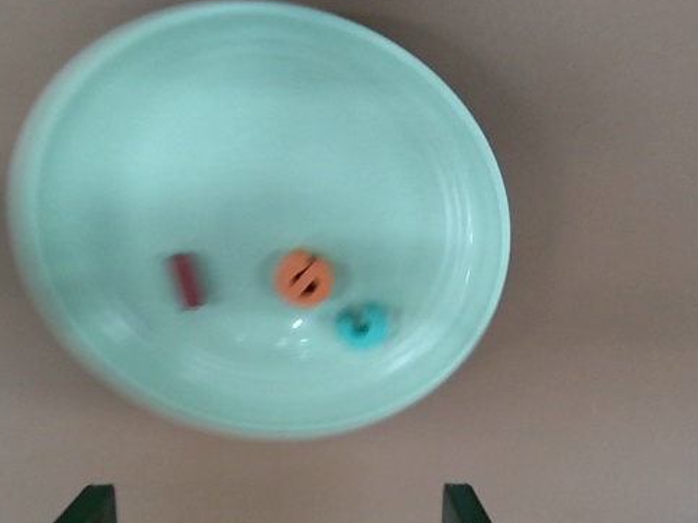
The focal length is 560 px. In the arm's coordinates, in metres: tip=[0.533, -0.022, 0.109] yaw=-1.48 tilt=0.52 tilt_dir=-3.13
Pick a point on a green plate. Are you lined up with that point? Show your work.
Green plate: pixel (233, 133)
Spot straight below the gripper: (301, 294)
Offset right in the image: about -0.025 m
Offset up in the image: about 0.070 m
Image right, in the arm's axes = (cos(yaw), sin(yaw)) = (cos(-1.48), sin(-1.48)) = (0.091, -0.996)
Image up, in the arm's axes = (-sin(yaw), cos(yaw)) = (0.996, 0.091)
Move = offset right * image right + offset up * image up = -0.025 * (0.091, -0.996) + 0.070 * (0.996, 0.091) = (0.067, 0.031) m
Goal = tip + move = (0.533, -0.022) + (0.067, 0.031) = (0.600, 0.009) m
Distance to move = sqrt(0.067^2 + 0.031^2) = 0.074 m
Lined up (within 0.02 m)? 0.074 >= 0.02, so no
